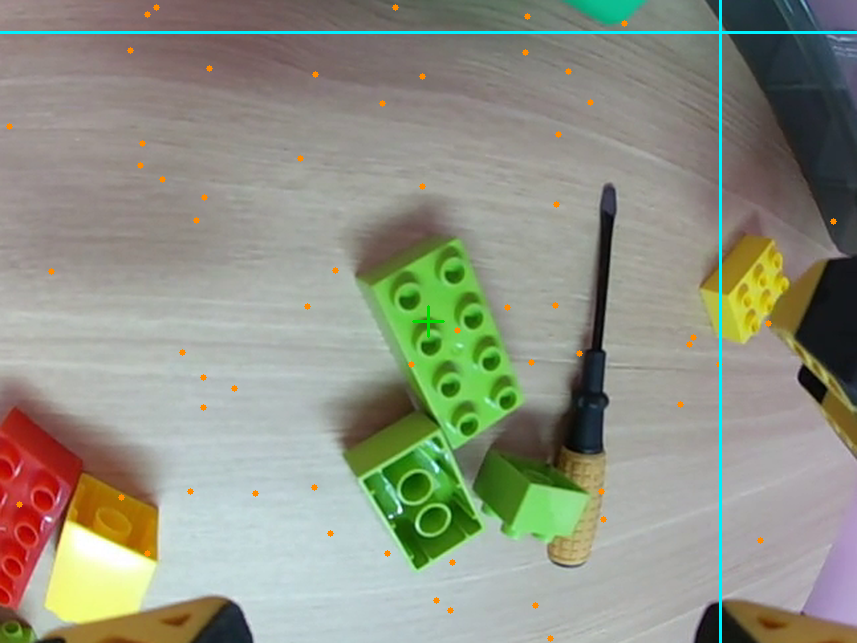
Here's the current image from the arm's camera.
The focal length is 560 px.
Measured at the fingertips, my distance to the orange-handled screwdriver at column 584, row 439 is 14.1 centimeters.
